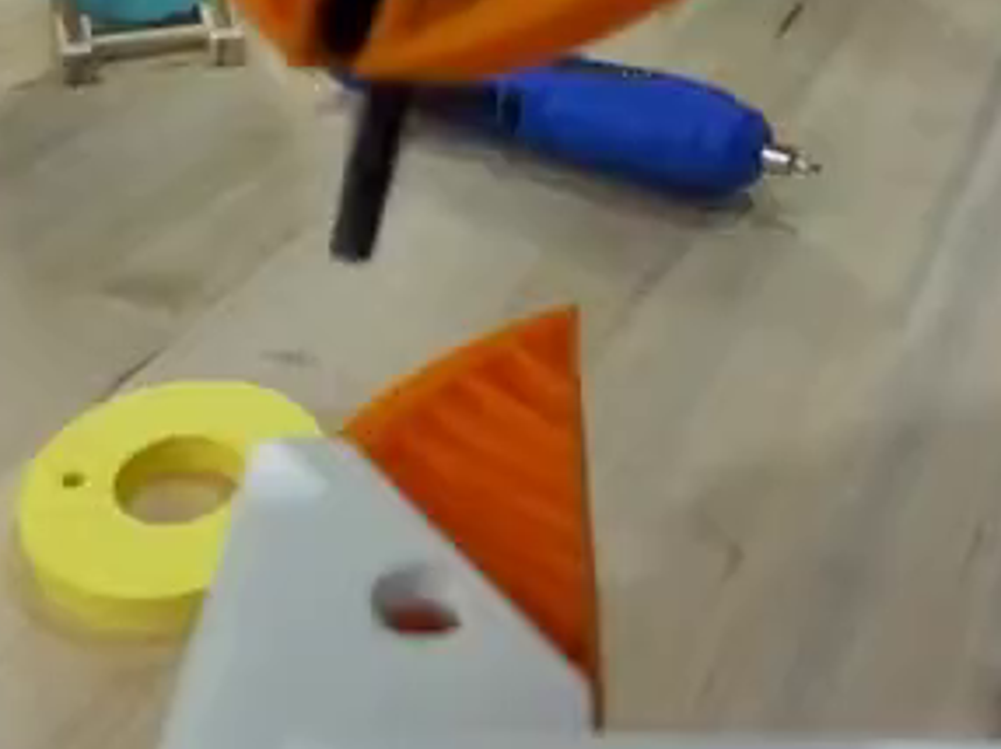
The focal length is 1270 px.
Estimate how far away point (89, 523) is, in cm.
35.7
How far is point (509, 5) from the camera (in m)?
0.103
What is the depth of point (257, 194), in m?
0.525
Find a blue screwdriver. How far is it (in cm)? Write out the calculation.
Position in the image: (638, 124)
Edges: (605, 173), (631, 68)
Size in pixels = sqrt((631 - 605)^2 + (173 - 68)^2) = 108 px
Real size: about 4.5 cm
Distance = focal length * real size / size in pixels = 1270 * 4.5 / 108 = 52.9 cm
